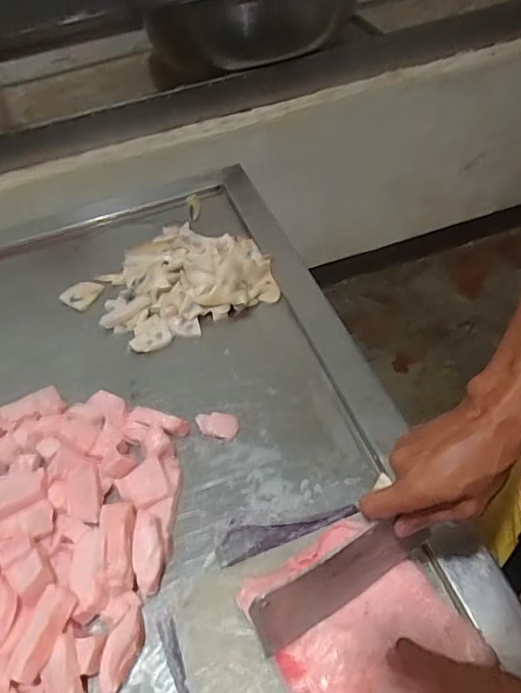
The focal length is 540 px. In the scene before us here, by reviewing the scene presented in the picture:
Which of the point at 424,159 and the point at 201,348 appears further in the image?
the point at 424,159

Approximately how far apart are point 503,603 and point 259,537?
0.770 feet

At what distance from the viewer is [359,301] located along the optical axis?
74.61 inches

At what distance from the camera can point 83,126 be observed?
129.9 cm

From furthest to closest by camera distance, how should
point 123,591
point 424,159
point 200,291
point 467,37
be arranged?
point 424,159 > point 467,37 > point 200,291 > point 123,591

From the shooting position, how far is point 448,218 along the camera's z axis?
6.341 ft

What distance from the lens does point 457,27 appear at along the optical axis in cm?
149.0

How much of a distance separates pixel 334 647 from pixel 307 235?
145.9cm

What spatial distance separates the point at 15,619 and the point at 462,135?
1.745 m

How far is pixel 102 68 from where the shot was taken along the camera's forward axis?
1.838m

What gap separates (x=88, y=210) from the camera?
0.995 metres

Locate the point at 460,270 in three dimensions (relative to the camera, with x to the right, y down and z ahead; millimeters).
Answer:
(724, -279, 1957)

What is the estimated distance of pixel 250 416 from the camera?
2.238 ft

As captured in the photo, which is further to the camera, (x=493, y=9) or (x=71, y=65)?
(x=71, y=65)

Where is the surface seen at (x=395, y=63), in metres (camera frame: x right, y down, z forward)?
(0.374, -0.787, 1.453)

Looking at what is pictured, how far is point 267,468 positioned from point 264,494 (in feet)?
0.112

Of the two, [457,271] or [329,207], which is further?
[457,271]

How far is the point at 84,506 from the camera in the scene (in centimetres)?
60.4

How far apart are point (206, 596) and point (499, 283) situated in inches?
66.51

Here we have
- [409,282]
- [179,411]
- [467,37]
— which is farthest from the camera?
[409,282]

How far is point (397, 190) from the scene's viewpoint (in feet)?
5.853

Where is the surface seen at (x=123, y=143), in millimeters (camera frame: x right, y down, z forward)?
(-363, -537, 1383)

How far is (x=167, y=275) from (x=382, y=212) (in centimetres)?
121.0
